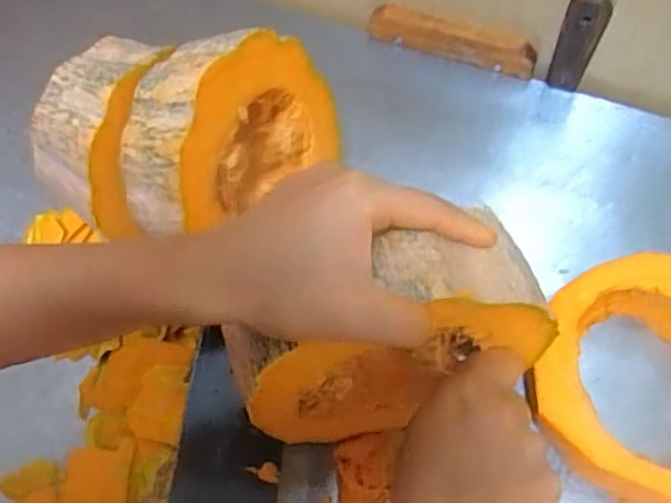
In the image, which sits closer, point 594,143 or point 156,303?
point 156,303

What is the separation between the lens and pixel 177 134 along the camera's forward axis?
0.36m

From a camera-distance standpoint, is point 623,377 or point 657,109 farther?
point 657,109

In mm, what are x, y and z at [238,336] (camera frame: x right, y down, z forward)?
(-50, 44, 334)

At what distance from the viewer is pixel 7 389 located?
18.02 inches

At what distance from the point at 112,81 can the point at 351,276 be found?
226mm

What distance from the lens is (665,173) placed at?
0.52 m

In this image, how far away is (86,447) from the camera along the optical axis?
43.5 centimetres

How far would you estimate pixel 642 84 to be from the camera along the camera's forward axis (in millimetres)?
533

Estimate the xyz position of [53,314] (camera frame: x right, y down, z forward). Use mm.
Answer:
(-114, 25, 262)

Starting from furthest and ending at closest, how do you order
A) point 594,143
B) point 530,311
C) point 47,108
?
point 594,143 → point 47,108 → point 530,311

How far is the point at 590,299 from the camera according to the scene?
16.45 inches

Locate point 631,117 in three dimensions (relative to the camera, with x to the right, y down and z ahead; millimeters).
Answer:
(248, -112, 544)

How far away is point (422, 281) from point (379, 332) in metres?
0.03

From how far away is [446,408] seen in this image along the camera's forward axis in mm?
310

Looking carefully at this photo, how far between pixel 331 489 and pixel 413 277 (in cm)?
18.8

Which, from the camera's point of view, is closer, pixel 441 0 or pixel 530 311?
pixel 530 311

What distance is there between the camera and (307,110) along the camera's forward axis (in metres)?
0.46

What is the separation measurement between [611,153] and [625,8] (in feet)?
0.36

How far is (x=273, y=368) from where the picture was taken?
303 mm

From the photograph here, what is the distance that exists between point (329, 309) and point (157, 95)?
0.19 metres

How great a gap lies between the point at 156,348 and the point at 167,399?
0.117 feet

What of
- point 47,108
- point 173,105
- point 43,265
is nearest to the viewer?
point 43,265
